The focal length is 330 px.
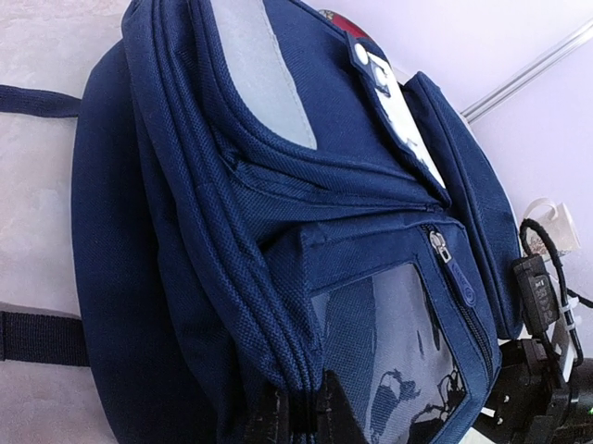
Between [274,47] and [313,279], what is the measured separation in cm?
9.4

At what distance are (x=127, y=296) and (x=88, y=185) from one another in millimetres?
61

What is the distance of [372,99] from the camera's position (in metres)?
0.18

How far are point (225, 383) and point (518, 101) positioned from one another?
928mm

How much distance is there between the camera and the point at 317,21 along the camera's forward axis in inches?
6.91

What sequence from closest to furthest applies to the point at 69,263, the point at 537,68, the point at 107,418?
the point at 107,418
the point at 69,263
the point at 537,68

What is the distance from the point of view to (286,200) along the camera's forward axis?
0.367ft

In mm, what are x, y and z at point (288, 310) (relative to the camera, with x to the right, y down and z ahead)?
(-2, 25, 89)

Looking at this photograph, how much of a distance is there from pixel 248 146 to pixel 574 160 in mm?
813

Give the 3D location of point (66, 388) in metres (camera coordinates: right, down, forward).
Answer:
(-0.116, 0.083, 0.121)

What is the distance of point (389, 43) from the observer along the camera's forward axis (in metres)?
0.57

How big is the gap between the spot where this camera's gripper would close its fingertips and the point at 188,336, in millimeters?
42

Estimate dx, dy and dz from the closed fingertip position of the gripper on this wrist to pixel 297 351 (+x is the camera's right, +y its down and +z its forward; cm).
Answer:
(-0.1, -1.7, -1.2)

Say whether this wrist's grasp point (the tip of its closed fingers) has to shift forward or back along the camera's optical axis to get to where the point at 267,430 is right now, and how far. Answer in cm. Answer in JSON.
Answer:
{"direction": "back", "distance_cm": 3.2}

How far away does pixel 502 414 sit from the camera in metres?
0.18

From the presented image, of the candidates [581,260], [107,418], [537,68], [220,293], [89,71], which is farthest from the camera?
[537,68]

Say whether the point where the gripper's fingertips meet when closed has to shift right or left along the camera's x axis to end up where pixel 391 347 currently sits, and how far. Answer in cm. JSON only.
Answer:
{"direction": "right", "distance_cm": 3.8}

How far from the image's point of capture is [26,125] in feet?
0.51

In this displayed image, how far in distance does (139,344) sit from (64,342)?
49mm

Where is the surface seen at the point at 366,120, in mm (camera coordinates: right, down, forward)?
(36, -54, 164)

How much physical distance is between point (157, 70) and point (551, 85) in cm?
91.0

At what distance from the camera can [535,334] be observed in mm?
178

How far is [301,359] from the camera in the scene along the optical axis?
3.23 inches

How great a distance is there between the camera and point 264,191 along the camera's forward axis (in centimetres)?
10.5

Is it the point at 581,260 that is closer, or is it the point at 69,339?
the point at 69,339
